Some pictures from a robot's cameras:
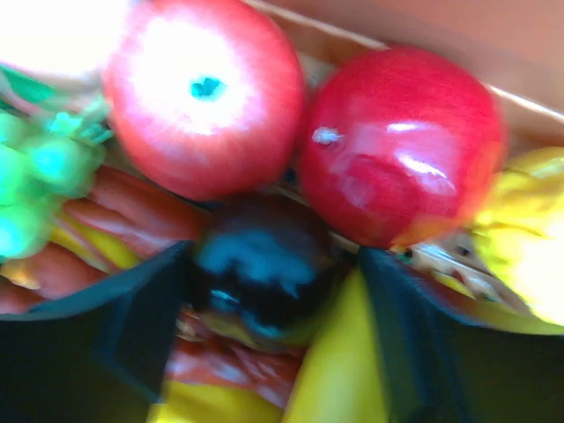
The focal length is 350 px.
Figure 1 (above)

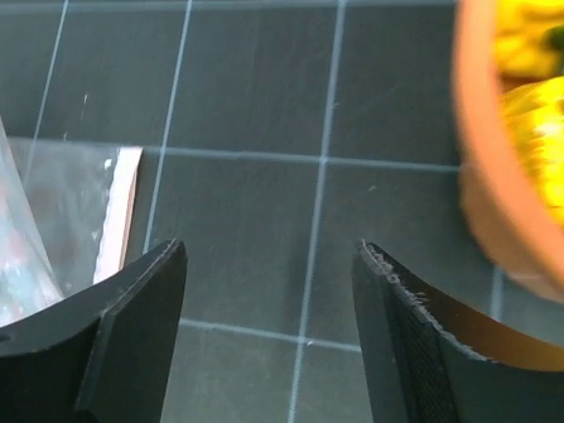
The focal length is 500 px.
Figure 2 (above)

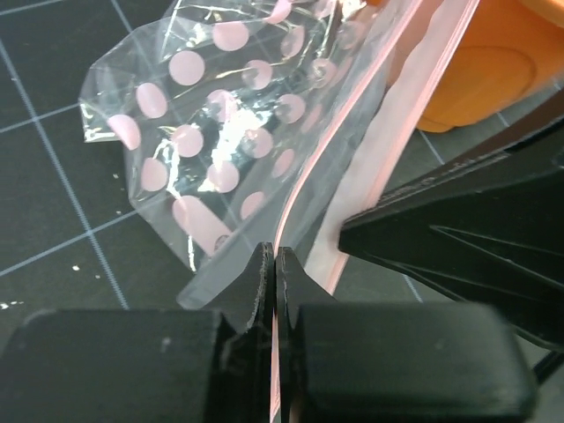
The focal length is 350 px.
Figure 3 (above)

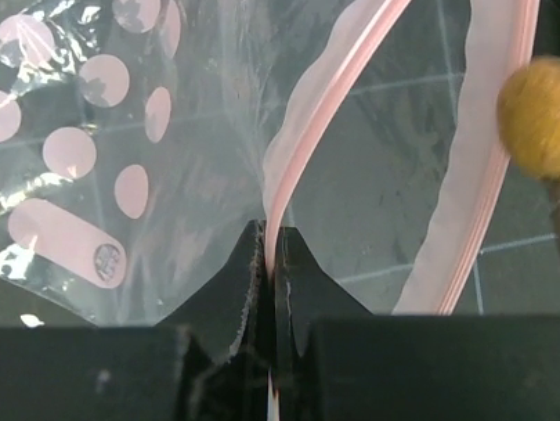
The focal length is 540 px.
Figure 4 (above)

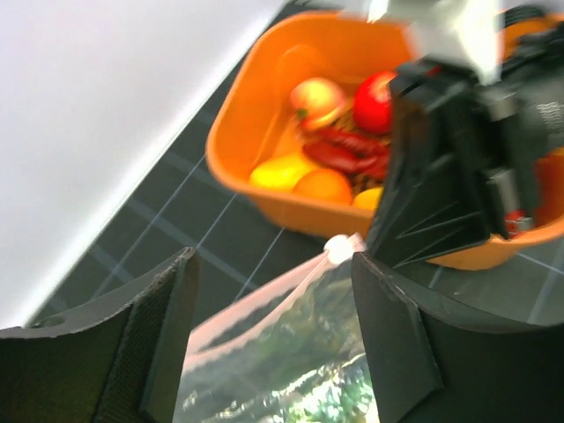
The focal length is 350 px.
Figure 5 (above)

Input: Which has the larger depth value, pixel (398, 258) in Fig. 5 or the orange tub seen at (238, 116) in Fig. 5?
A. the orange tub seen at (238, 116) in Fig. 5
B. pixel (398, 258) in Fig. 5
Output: A
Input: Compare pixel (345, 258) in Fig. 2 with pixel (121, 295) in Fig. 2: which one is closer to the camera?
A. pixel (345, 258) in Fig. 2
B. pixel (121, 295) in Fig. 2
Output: B
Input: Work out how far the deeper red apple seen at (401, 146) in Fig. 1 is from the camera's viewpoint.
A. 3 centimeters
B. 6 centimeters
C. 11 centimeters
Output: C
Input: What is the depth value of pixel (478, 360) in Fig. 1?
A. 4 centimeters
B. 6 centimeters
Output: B
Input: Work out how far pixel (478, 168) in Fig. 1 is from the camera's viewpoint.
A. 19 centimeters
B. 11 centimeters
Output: B
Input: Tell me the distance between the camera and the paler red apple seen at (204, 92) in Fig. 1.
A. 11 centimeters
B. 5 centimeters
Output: A
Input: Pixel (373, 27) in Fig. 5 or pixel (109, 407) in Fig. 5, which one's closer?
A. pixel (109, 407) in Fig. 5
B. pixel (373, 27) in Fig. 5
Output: A
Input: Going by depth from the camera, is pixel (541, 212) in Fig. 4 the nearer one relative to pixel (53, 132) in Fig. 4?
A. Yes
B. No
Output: B
